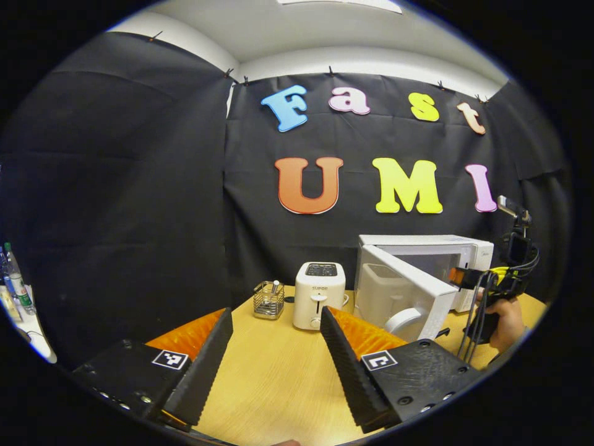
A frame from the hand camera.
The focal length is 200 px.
Which has the larger depth value, pixel (236, 269) or pixel (200, 264)?
pixel (236, 269)
What is the Euclidean distance between pixel (249, 214) and pixel (196, 306) in millimeters?
505
If I'm looking through this camera, how far away is pixel (441, 263) in millimeters?
393
